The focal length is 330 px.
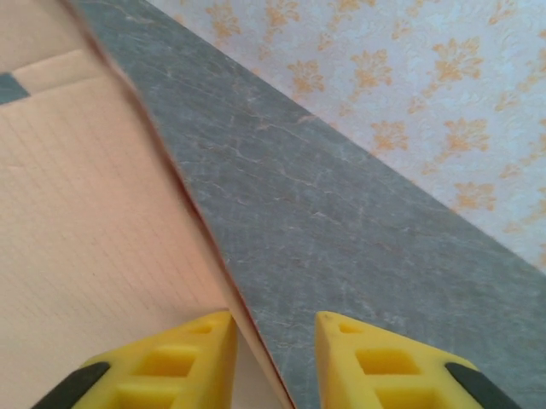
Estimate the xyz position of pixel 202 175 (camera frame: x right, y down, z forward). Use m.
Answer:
(-0.081, -0.028, 0.365)

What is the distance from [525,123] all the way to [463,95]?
7.4 cm

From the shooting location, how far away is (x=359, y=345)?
71 mm

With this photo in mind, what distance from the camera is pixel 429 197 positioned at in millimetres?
482

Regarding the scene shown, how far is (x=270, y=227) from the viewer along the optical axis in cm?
36.0

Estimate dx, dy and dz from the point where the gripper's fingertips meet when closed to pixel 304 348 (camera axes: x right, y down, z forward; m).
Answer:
(0.026, 0.099, 0.212)

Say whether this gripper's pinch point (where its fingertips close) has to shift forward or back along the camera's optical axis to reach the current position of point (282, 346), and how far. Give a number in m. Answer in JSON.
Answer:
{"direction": "forward", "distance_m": 0.206}

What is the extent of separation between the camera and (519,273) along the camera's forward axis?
1.517ft

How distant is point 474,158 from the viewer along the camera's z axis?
425mm

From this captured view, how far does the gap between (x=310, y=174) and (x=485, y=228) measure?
27.8cm

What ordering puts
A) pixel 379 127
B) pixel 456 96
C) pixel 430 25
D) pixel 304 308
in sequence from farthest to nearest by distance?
pixel 379 127 → pixel 456 96 → pixel 430 25 → pixel 304 308

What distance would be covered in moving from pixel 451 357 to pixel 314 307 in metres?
0.273

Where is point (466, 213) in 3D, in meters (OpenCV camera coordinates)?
(0.275, 0.017, 0.480)

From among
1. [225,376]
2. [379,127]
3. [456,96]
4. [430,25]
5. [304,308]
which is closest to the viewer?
[225,376]

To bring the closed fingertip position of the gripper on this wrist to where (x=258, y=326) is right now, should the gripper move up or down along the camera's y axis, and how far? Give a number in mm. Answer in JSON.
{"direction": "down", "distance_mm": 78}

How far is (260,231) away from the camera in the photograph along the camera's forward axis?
1.162ft

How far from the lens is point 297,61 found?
0.456m

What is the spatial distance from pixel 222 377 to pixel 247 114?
399 millimetres

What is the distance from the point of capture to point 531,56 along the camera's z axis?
33.3 centimetres

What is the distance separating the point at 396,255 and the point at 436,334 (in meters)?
0.095

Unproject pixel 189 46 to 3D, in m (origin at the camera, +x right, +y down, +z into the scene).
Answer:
(-0.124, -0.222, 0.474)

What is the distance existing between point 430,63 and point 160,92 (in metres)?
0.321

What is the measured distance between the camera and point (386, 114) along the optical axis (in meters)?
0.445

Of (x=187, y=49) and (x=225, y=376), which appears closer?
(x=225, y=376)

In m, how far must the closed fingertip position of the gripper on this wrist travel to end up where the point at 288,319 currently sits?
0.234

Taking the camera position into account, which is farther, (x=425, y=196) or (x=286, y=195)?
(x=425, y=196)

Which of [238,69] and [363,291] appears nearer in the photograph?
[363,291]
